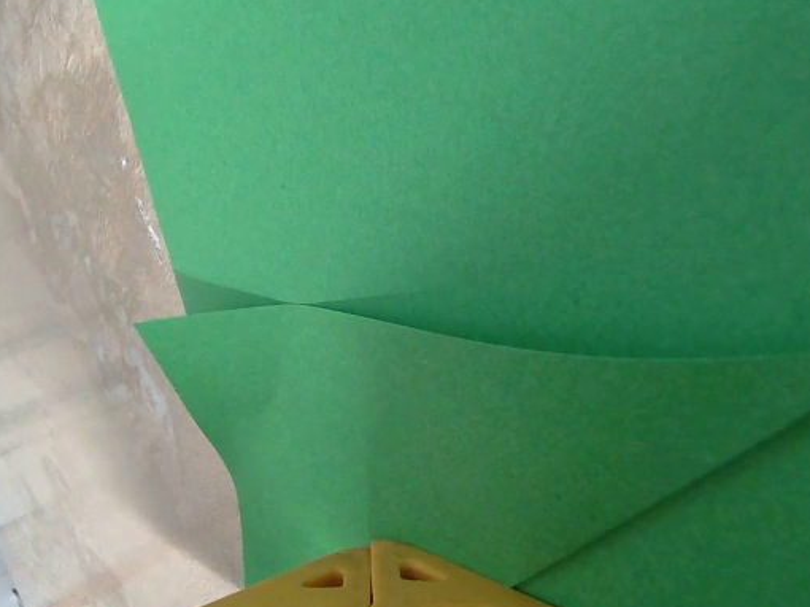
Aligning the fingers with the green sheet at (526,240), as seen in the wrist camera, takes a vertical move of 56 millimeters up.
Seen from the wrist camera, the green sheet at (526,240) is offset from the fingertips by 13 millimeters right.
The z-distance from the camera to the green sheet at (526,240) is 56 millimeters.
